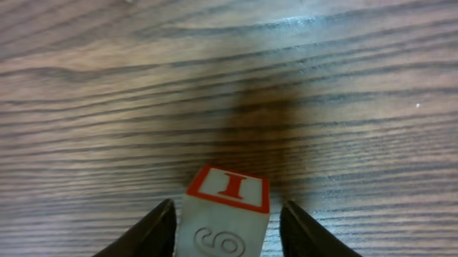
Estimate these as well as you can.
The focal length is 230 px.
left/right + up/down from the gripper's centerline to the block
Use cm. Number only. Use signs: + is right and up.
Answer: [+0.0, +1.4]
